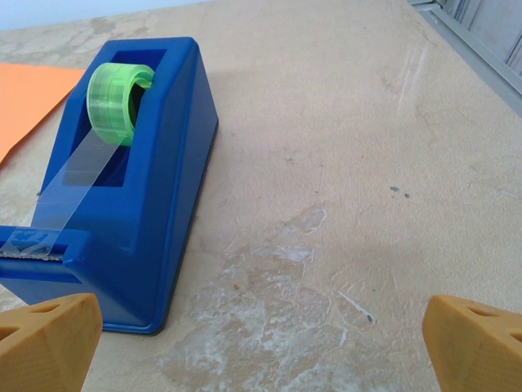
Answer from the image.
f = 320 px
Seen from the camera, would moving rightward make the gripper's sideways miss of the green tape roll worse?
Answer:
yes
Would the green tape roll have to move leftward in the picture to reach its centre?
Answer:
no
